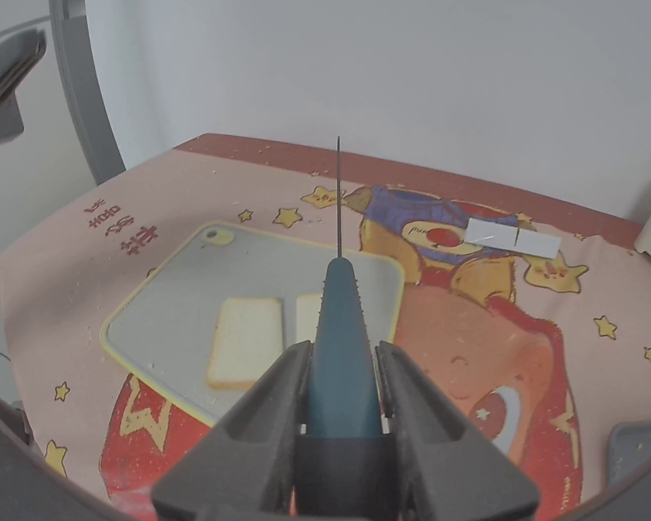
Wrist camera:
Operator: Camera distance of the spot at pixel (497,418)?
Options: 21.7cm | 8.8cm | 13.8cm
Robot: 13.8cm
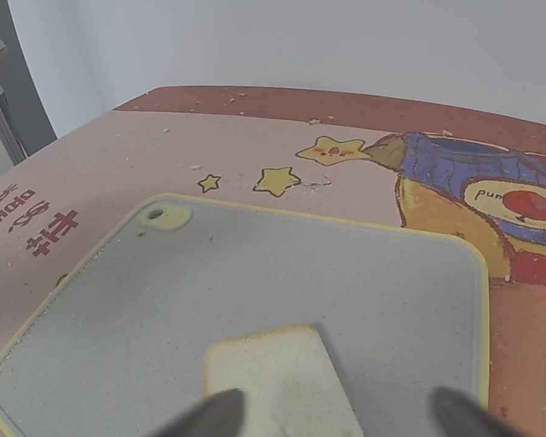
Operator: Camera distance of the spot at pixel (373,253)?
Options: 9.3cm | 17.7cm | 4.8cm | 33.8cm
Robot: 17.7cm
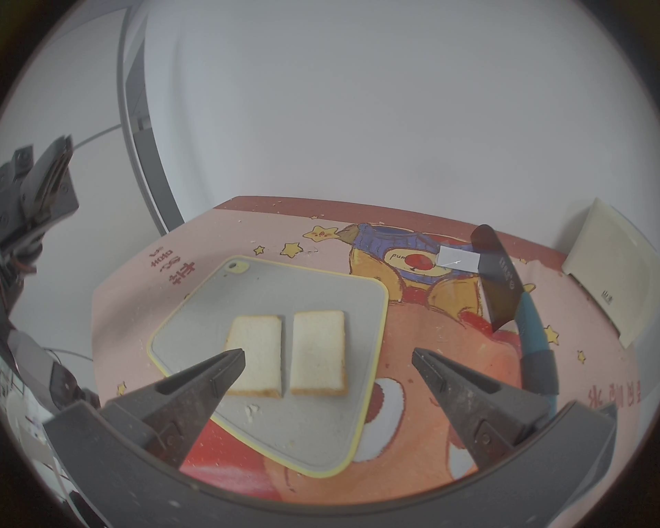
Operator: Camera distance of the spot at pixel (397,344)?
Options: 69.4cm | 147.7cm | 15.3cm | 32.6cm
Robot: 15.3cm
